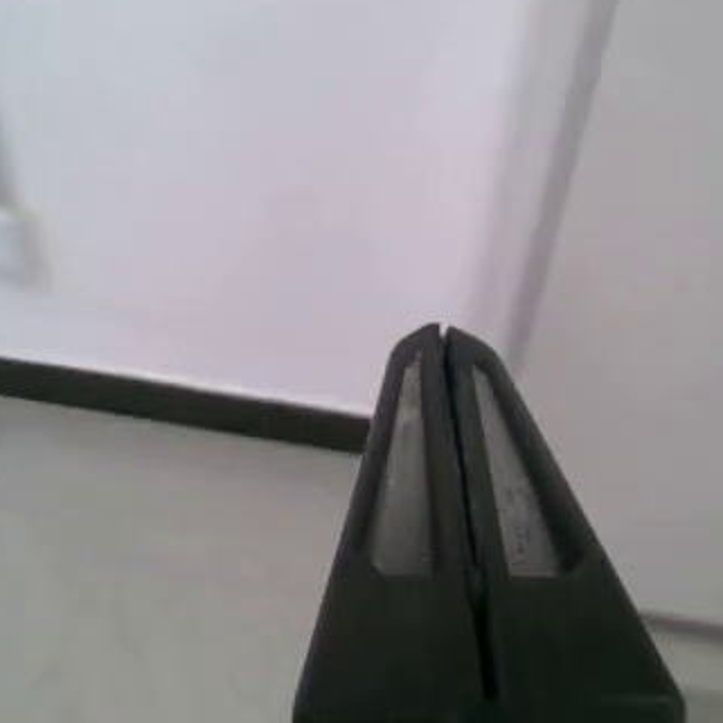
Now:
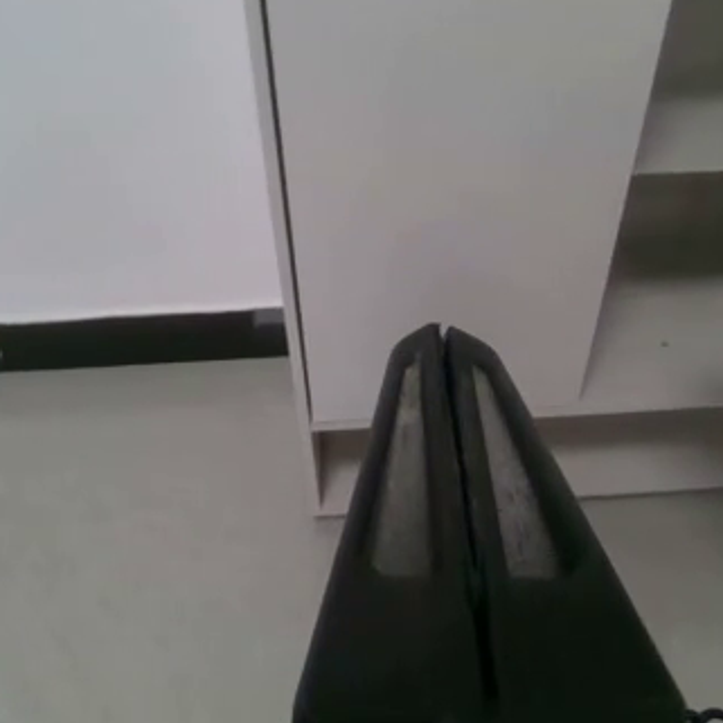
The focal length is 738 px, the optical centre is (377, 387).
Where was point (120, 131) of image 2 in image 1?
[337, 255]
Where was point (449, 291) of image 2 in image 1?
[624, 504]
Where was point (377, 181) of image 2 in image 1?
[589, 410]
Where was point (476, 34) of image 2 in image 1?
[720, 321]
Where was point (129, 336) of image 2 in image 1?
[292, 419]
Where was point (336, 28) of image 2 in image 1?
[595, 294]
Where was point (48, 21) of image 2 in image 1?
[303, 157]
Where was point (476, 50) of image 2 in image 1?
[716, 332]
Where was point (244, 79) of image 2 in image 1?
[462, 237]
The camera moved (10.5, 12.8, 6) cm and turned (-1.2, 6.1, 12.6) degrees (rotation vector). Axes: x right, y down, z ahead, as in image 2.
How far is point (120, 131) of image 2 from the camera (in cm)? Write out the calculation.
Match in image 1: (337, 255)
Lens distortion: small
Corrected for the turn = (337, 255) rotated by (1.2, -6.1, -12.6) degrees = (228, 258)
Parallax in y = 258 − 131 = 127 px
Pixels from centre = 258 − 387 = -129 px
Depth = (focal length × move down − pixels from centre × move ahead) ÷ parallax = (738 × 12.8 − (-129) × 6) ÷ 127 = (9446.4 − (-774)) ÷ 127 = 10220.4 ÷ 127 = 80.5 cm
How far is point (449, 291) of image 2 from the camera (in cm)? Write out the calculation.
Match in image 1: (624, 504)
Lens distortion: small
Corrected for the turn = (624, 504) rotated by (1.2, -6.1, -12.6) degrees = (556, 439)
Parallax in y = 439 − 291 = 148 px
Pixels from centre = 439 − 387 = 52 px
Depth = (focal length × move down − pixels from centre × move ahead) ÷ parallax = (738 × 12.8 − 52 × 6) ÷ 148 = (9446.4 − 312) ÷ 148 = 9134.4 ÷ 148 = 61.7 cm
